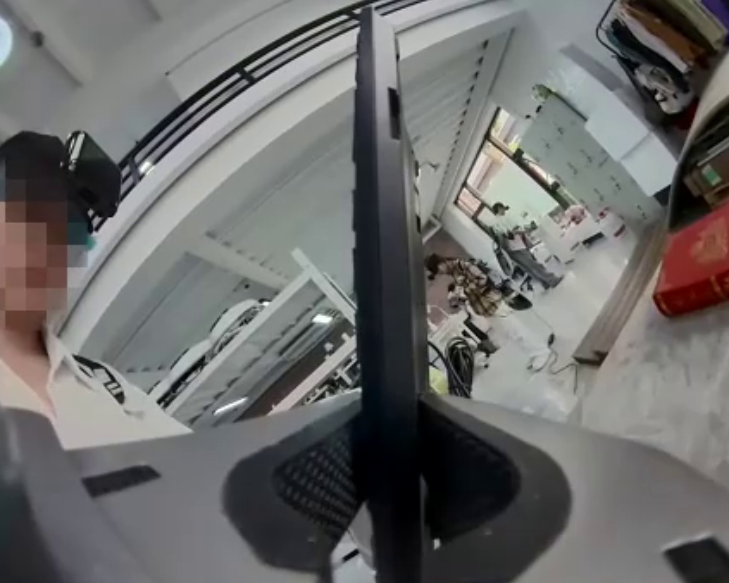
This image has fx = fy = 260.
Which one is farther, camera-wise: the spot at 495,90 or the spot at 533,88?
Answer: The spot at 495,90
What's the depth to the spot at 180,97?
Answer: Approximately 1.83 meters
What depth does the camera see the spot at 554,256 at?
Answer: Approximately 3.72 meters
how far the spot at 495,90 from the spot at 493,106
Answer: Approximately 0.42 meters
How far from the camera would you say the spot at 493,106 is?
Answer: Approximately 3.02 meters
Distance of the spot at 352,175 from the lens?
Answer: Approximately 2.83 meters
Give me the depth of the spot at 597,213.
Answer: Approximately 2.30 meters
